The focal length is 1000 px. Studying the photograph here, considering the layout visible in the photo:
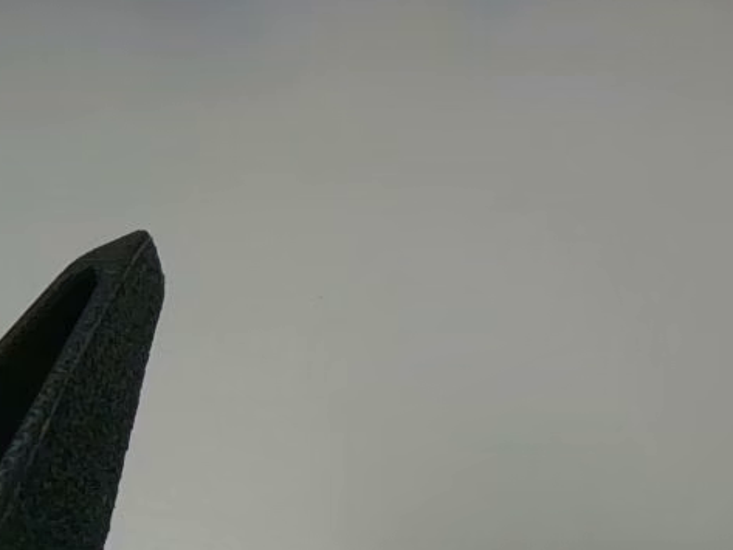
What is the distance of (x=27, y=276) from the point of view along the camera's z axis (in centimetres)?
34.3

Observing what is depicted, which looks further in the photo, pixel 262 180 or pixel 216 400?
pixel 262 180

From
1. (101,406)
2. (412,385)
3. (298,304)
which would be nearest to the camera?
(101,406)

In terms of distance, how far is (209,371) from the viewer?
30.1cm

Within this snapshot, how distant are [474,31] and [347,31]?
58mm

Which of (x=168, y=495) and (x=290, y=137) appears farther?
(x=290, y=137)

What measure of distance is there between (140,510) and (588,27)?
296 millimetres

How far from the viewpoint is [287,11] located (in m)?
0.477

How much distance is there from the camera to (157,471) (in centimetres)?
27.4

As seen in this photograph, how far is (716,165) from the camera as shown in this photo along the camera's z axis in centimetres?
35.7

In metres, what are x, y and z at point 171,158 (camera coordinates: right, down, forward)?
(-0.072, -0.044, 0.390)

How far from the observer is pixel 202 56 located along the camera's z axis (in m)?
0.450

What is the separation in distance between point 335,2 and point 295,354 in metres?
0.237

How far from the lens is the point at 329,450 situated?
27.3 cm

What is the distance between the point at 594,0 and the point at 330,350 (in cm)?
25.2

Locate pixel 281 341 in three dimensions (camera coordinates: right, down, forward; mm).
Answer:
(-25, 20, 307)

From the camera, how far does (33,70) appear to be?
0.451 m

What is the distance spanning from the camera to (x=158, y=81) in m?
0.436

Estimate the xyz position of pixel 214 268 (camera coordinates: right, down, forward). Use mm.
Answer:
(-48, -2, 337)

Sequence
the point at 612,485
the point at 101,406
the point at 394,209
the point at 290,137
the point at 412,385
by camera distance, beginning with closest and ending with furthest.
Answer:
the point at 101,406, the point at 612,485, the point at 412,385, the point at 394,209, the point at 290,137

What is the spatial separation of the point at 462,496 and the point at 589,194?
0.454ft

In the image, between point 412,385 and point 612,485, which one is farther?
point 412,385

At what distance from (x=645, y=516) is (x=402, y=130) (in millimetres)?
195
